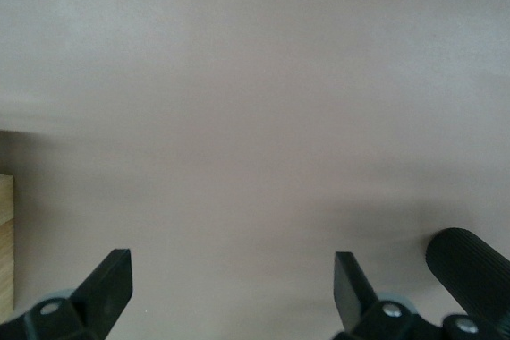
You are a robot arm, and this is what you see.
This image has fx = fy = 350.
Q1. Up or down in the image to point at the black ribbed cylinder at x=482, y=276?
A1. down

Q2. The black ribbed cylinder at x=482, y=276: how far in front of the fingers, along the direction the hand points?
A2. about 26.8 cm

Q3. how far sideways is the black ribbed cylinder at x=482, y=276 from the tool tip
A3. right: 30.8 cm

